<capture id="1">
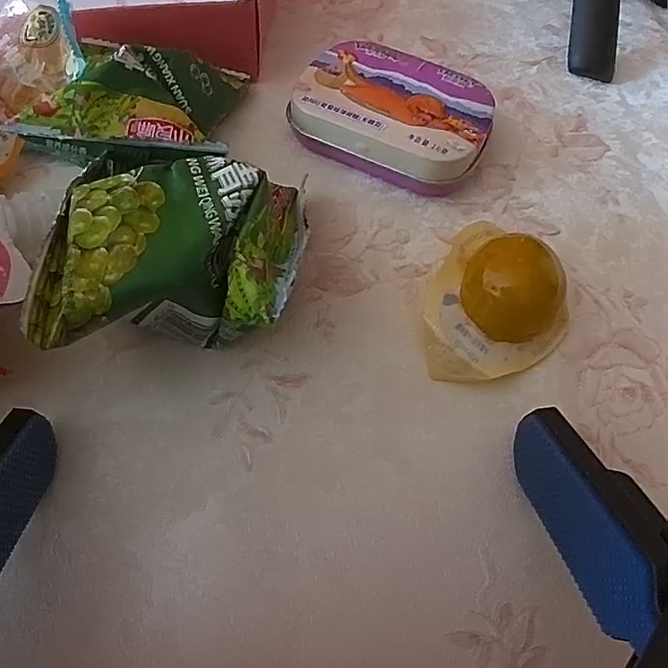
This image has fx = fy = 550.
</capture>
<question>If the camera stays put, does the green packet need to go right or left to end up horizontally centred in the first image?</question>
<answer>right</answer>
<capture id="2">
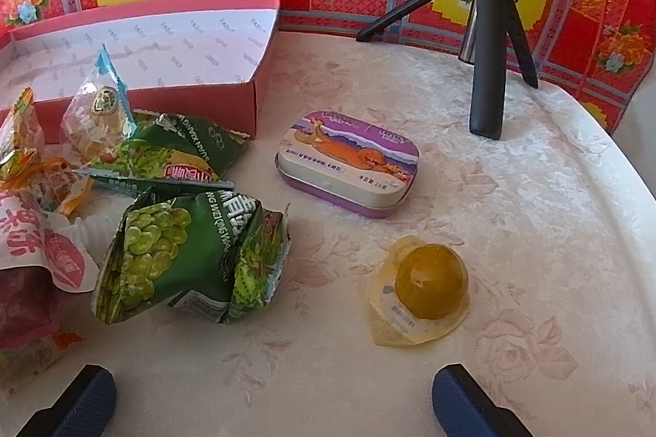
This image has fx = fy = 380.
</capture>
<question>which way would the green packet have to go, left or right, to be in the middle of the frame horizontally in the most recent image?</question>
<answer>right</answer>
